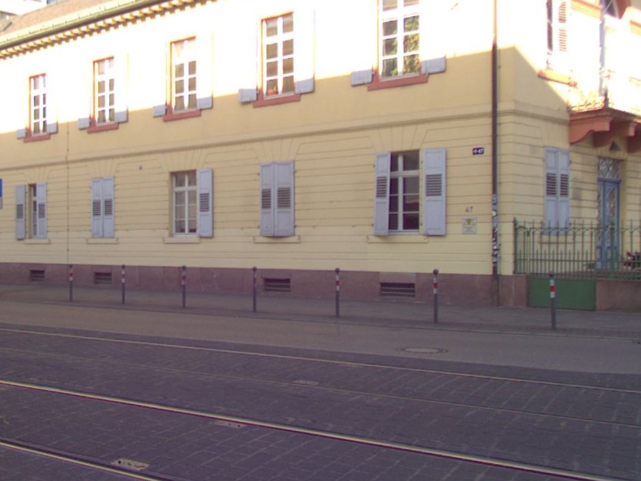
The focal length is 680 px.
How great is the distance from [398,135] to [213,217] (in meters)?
5.99

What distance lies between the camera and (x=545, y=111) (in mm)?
16929

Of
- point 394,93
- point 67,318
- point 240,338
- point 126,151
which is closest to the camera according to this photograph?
point 240,338

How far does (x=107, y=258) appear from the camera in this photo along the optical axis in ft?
72.9

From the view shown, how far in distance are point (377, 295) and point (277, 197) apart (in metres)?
3.78

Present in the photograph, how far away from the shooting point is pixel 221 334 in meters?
11.4

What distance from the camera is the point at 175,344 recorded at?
9.60m

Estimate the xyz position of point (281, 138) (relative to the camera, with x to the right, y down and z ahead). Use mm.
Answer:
(-1097, -2740, 18917)

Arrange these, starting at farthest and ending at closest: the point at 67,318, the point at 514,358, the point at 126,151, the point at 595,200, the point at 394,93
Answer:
the point at 126,151, the point at 595,200, the point at 394,93, the point at 67,318, the point at 514,358

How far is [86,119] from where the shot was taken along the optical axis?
2267 cm

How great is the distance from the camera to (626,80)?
792 inches

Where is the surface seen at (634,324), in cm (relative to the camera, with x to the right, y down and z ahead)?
(547, 145, 1329)

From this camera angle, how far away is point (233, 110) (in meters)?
19.7

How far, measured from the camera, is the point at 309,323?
1358 cm

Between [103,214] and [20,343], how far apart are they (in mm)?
13699

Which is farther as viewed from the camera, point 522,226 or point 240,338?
point 522,226

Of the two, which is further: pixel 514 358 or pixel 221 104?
pixel 221 104

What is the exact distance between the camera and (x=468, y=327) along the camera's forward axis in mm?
12920

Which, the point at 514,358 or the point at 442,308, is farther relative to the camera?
the point at 442,308

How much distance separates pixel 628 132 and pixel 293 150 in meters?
8.13

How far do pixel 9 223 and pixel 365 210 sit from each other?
48.6 feet

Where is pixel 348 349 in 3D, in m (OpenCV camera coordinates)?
(0.36, 1.50, 9.83)

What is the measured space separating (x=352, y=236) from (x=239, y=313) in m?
4.22
